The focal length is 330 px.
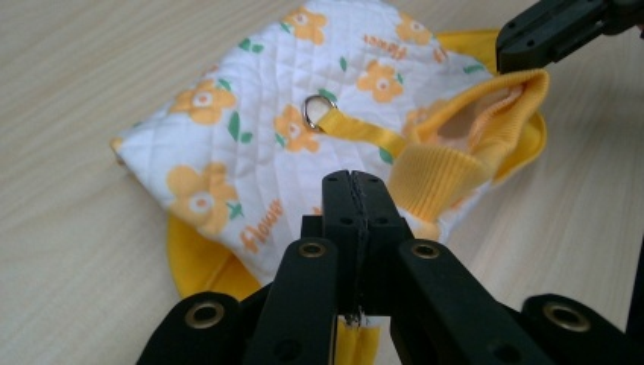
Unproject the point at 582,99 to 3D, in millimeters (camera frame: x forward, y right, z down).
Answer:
(267, 214, -67)

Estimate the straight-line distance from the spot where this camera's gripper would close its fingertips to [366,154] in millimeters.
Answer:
71

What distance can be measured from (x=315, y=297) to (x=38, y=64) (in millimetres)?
224

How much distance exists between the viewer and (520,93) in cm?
14.0

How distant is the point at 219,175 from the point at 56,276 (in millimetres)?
80

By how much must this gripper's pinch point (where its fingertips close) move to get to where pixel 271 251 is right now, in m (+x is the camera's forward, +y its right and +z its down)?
(0.010, -0.029, 0.019)

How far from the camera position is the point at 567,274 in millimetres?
181

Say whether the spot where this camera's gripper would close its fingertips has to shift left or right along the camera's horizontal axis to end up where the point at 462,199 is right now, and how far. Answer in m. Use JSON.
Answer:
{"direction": "right", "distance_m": 0.052}

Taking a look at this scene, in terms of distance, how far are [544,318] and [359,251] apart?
0.038 meters

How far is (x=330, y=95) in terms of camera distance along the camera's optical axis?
192 mm

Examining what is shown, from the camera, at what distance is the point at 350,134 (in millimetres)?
183

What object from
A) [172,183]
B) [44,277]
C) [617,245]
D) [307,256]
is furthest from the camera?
[617,245]

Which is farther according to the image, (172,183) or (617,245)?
(617,245)

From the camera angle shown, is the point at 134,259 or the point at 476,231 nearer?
the point at 134,259

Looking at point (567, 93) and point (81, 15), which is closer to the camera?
point (81, 15)

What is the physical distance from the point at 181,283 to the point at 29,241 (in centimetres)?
7.3

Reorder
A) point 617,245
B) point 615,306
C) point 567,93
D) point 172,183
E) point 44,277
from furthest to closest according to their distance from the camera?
point 567,93 > point 617,245 > point 615,306 > point 44,277 > point 172,183

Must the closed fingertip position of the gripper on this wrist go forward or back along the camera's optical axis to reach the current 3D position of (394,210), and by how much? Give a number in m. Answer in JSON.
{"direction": "back", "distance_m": 0.029}

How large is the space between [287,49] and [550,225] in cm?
18.6

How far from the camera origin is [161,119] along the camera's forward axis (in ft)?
0.438

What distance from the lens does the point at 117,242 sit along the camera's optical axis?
148mm

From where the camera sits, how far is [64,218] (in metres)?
0.149

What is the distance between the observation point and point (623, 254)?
0.640 ft

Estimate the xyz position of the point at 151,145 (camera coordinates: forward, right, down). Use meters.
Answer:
(0.120, -0.062, -0.013)

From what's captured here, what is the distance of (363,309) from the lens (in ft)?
0.258

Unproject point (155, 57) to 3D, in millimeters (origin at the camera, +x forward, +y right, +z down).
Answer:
(207, -104, -79)
